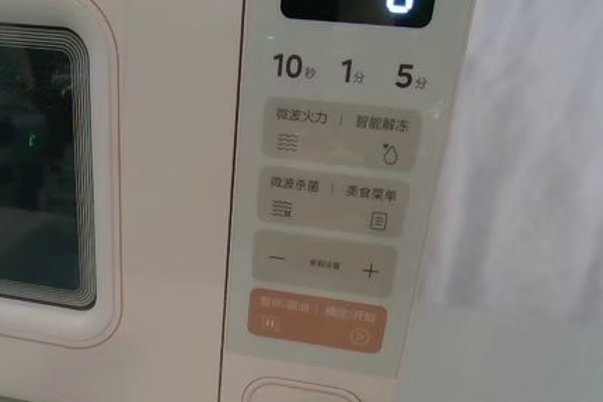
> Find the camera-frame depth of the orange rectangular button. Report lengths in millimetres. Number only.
241
